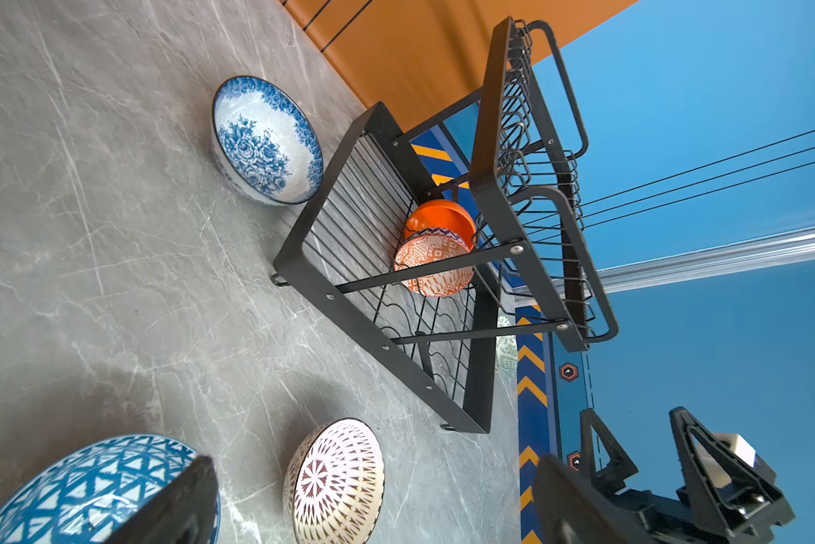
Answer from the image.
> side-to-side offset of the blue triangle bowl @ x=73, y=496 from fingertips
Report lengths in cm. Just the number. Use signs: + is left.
18.4
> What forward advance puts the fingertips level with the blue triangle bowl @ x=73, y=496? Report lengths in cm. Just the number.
6.6
